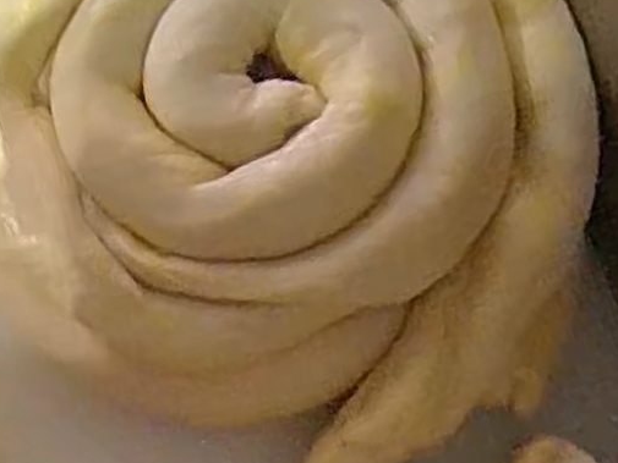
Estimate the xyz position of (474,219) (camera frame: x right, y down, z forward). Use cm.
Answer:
(9.6, -0.8, 51.4)

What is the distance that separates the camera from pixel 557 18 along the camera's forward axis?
0.541 meters

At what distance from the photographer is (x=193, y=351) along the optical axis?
50.8 cm

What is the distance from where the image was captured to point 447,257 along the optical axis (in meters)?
0.511

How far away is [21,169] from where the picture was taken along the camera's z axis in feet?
1.751

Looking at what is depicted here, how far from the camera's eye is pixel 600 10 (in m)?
0.744

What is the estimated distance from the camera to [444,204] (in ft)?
1.665

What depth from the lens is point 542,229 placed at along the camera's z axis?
0.535 metres

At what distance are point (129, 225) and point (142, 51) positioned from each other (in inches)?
4.25

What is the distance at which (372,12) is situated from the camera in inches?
20.58

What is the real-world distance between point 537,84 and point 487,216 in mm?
87

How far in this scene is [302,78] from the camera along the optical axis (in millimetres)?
516

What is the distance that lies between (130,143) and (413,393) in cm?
22.1

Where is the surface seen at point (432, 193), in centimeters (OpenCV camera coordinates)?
(7.1, -2.3, 50.5)

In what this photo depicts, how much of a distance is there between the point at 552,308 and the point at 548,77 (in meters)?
0.141

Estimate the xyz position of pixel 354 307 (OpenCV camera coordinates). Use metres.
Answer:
(0.025, 0.043, 0.499)

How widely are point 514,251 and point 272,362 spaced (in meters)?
0.160

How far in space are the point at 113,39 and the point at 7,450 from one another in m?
0.285
